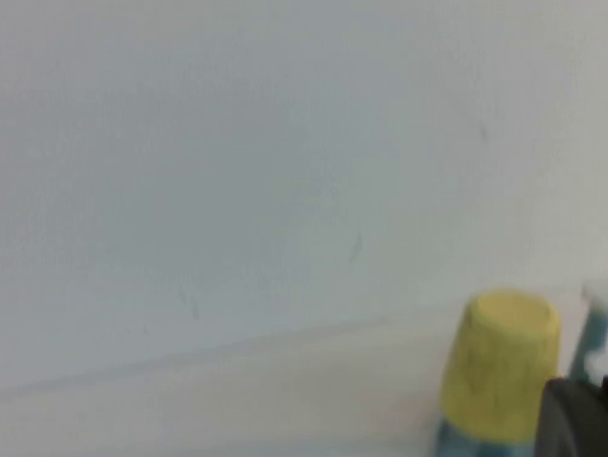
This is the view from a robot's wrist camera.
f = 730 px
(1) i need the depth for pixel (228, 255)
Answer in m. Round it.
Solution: 0.60 m
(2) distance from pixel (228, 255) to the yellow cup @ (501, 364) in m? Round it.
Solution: 0.24 m
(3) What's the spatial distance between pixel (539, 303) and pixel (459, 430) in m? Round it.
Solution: 0.10 m
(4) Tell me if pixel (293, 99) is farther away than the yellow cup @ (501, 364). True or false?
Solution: true
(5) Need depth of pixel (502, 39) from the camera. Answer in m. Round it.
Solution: 0.60 m
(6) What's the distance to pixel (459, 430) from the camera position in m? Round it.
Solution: 0.49 m
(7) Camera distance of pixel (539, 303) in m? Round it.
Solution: 0.48 m
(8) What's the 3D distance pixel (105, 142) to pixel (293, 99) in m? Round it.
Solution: 0.14 m
